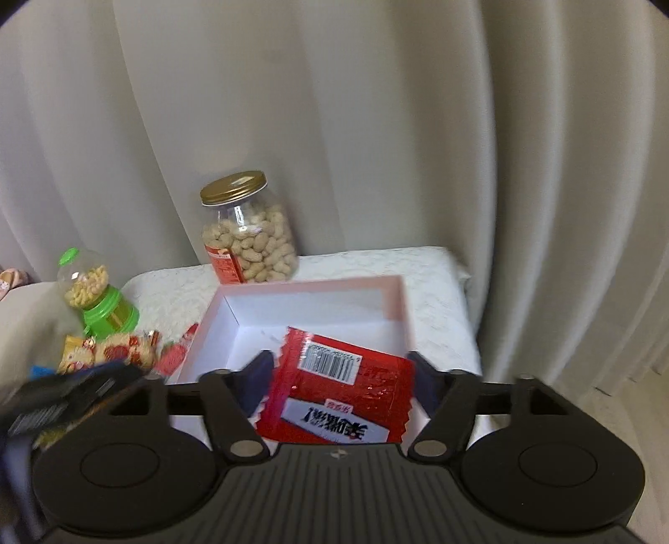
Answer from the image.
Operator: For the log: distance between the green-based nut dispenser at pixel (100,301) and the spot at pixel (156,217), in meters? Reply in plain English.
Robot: The distance separating the green-based nut dispenser at pixel (100,301) and the spot at pixel (156,217) is roughly 0.169 metres.
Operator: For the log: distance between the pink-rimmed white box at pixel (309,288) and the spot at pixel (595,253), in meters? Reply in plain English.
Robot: The distance separating the pink-rimmed white box at pixel (309,288) and the spot at pixel (595,253) is roughly 0.376 metres.
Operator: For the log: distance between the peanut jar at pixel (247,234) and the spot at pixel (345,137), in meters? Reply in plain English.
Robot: The distance separating the peanut jar at pixel (247,234) and the spot at pixel (345,137) is roughly 0.163 metres.
